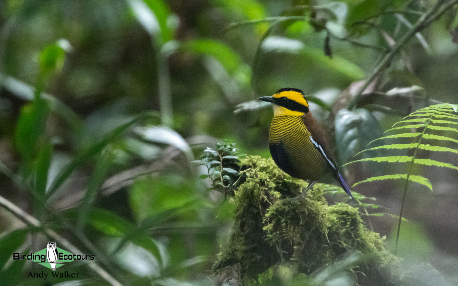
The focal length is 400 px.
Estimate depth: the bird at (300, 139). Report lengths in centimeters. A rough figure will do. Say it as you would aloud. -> Fifty-four centimetres
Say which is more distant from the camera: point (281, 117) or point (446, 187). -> Point (446, 187)
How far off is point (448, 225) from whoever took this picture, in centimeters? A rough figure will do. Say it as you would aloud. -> Sixty-two centimetres
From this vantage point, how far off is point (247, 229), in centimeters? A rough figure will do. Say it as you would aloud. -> Fifty-seven centimetres
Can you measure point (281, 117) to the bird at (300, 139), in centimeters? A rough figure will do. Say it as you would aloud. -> Four centimetres
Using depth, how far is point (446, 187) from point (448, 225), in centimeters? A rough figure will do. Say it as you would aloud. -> Seven centimetres
